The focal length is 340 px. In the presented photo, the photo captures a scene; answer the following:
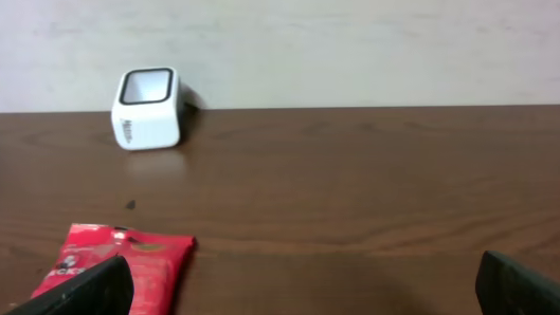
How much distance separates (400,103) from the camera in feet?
1.955

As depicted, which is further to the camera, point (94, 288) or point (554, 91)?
point (554, 91)

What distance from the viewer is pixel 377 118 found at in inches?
21.91

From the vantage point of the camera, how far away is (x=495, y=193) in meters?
0.375

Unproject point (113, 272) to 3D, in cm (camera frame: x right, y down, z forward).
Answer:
(-4.2, 2.9, 8.9)

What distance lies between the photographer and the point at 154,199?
0.406 meters

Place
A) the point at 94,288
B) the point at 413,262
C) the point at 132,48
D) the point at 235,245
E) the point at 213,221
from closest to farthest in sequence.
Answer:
the point at 94,288 < the point at 413,262 < the point at 235,245 < the point at 213,221 < the point at 132,48

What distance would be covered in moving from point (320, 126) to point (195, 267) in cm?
31.0

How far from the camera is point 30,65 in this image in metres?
0.609

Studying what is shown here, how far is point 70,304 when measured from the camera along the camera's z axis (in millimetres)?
72

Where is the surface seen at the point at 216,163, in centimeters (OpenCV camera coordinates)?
(-8.4, 0.8, 46.6)

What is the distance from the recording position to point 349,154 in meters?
0.466

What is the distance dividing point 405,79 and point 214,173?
36.0cm

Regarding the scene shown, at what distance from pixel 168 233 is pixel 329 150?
0.775ft

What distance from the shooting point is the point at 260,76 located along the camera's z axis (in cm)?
59.0

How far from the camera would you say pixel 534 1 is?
1.644 ft

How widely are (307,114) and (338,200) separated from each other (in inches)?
9.35

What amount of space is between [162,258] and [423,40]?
49.7 cm

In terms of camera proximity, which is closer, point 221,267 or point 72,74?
point 221,267

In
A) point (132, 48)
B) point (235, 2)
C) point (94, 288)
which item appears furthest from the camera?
point (132, 48)

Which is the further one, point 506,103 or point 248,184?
point 506,103

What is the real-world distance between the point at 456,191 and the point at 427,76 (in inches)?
10.25

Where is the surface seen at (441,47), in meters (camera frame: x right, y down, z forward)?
(0.263, -0.180, 0.543)
